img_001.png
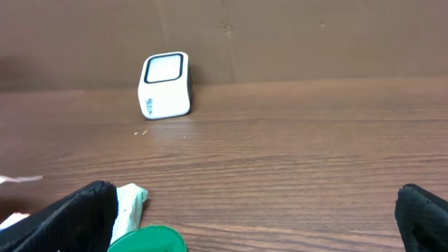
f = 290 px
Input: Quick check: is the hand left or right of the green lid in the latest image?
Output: Right.
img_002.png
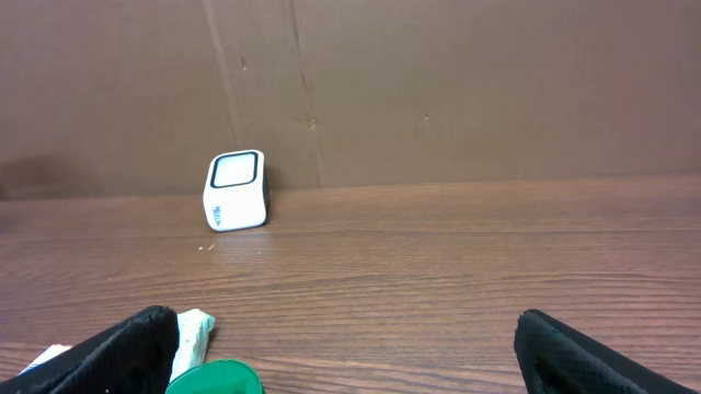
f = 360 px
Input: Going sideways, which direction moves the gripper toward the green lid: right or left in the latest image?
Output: Left.
